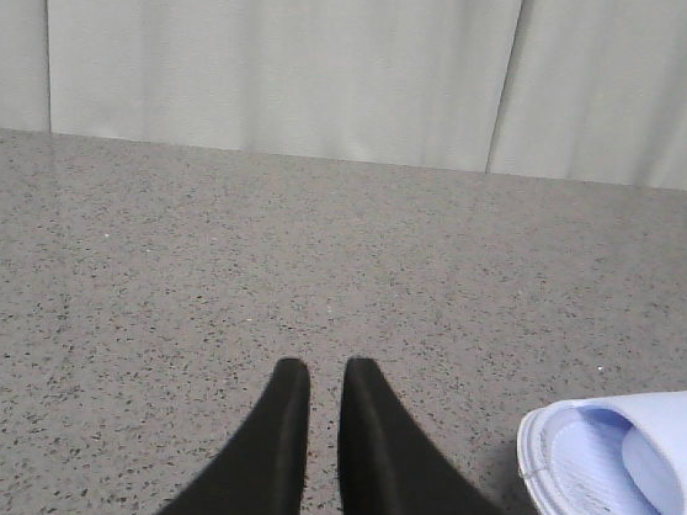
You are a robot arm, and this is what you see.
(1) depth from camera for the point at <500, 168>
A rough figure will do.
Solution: 0.64 metres
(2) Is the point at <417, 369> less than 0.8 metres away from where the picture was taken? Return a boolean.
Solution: true
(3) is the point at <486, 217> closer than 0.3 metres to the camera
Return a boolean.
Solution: false
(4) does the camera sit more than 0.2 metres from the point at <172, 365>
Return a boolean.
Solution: true
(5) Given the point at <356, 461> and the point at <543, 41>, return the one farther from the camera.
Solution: the point at <543, 41>
